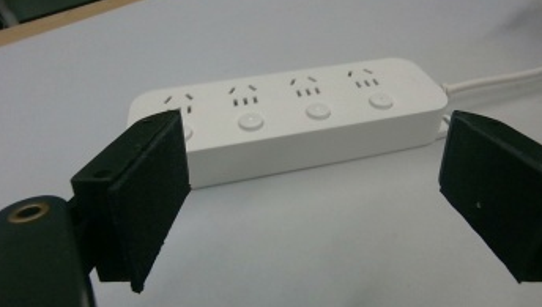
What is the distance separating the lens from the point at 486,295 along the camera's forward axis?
156mm

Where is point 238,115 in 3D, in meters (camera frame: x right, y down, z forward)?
(-0.020, -0.024, 0.214)

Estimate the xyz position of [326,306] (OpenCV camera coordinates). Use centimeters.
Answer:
(2.6, 7.1, 15.8)

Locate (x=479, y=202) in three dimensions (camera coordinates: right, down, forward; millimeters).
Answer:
(55, 13, 86)

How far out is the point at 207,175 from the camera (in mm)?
208

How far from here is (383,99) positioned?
216mm

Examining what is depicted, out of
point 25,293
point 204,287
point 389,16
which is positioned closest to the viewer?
point 25,293

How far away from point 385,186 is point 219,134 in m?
0.105

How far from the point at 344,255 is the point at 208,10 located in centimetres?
35.3

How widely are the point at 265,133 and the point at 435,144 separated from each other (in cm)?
12.1

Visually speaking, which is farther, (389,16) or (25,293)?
(389,16)

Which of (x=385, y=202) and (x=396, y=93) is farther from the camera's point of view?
(x=396, y=93)

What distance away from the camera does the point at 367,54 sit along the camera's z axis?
0.323 metres

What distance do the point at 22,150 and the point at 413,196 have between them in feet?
0.866

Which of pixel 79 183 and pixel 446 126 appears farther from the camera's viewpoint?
pixel 446 126

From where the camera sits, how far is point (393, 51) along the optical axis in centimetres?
32.5

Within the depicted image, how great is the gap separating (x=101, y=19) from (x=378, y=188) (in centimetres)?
37.8

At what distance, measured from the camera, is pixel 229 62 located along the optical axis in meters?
0.323

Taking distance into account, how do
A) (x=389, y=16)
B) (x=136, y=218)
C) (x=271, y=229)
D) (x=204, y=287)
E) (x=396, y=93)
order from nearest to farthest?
(x=136, y=218) → (x=204, y=287) → (x=271, y=229) → (x=396, y=93) → (x=389, y=16)

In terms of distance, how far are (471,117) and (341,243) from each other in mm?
107

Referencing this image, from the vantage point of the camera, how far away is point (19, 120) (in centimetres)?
27.4

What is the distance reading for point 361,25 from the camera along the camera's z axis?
1.216ft

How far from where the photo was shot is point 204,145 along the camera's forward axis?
196mm
